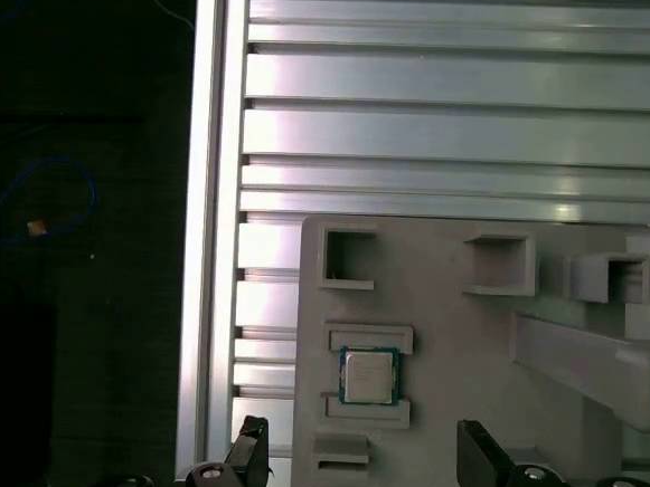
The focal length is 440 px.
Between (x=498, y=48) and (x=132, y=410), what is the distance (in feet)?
3.932

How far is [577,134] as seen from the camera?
30.0 centimetres

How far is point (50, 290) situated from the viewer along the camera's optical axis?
3.910 ft

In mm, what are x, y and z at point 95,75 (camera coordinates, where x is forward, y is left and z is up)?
(1218, 620, 456)

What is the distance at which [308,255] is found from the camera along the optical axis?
29.9 cm

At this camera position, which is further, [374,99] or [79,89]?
[79,89]

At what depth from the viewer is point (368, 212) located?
1.000 ft

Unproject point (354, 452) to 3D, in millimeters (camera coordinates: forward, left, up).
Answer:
(269, -18, -130)

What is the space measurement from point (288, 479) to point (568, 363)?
0.642 feet

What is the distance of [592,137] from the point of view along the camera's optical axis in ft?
0.984

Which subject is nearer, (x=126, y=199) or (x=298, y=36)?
(x=298, y=36)

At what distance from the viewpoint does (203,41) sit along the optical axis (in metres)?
0.317

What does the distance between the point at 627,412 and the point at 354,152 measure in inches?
8.53

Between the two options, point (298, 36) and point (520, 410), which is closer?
point (520, 410)

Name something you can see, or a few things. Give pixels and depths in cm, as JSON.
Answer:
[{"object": "cpu", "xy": [368, 374], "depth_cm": 27.7}]

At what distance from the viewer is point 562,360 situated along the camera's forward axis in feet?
0.728

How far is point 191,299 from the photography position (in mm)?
306

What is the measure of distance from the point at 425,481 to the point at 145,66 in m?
1.251
